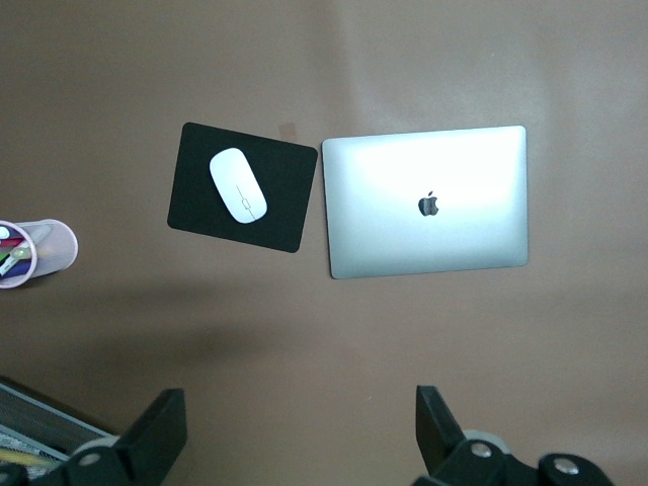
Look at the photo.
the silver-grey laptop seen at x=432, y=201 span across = 0.21 m.
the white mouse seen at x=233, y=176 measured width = 0.06 m.
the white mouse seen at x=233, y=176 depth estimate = 0.57 m.
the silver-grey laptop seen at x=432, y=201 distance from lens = 0.59 m.
